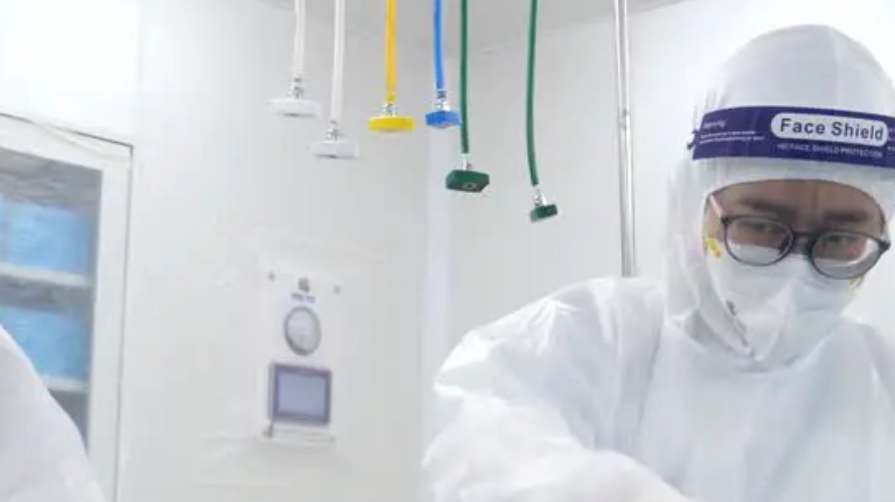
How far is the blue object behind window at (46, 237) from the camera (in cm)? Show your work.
Edges: (8, 237), (95, 237)
True size ≈ 15.2 cm
Size in pixels = 95 − 8 = 87 px
Focal length ≈ 1570 px
Distance from the camera = focal length × true size ÷ size in pixels = 1570 × 15.2 ÷ 87 = 274.3 cm
